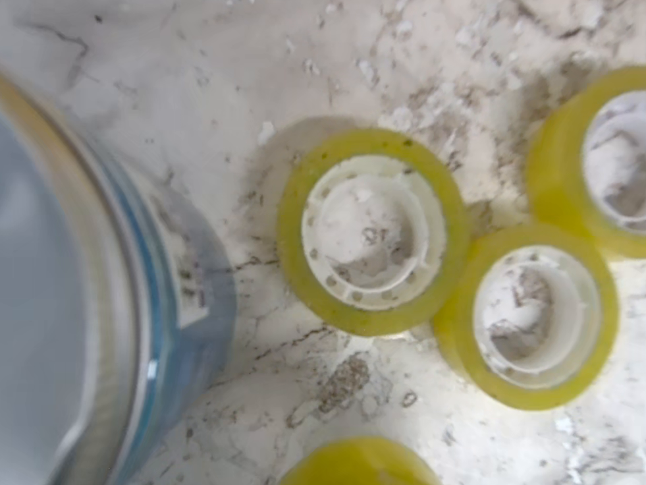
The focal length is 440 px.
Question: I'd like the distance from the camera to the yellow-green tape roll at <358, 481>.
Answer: 2.9in or so.

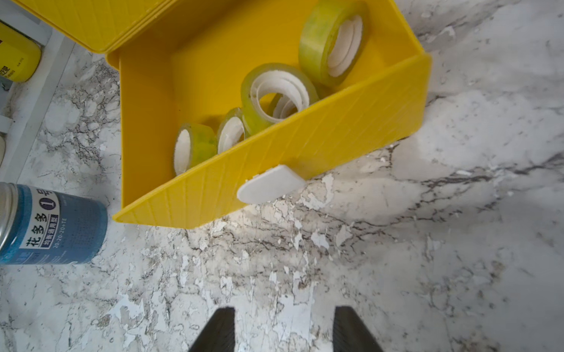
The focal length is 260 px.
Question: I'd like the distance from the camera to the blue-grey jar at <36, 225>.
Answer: 8.1in or so.

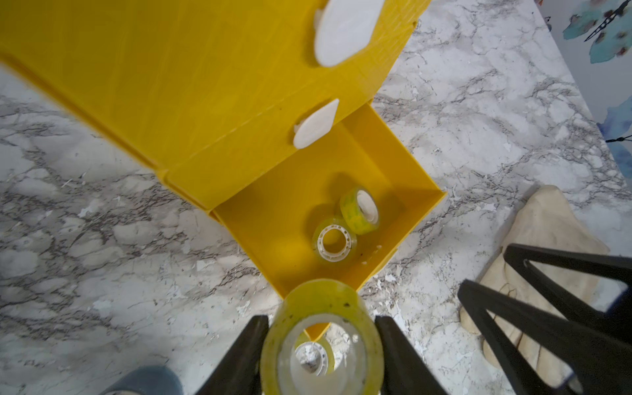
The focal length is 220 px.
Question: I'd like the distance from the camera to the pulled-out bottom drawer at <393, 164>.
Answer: 10.2in or so.

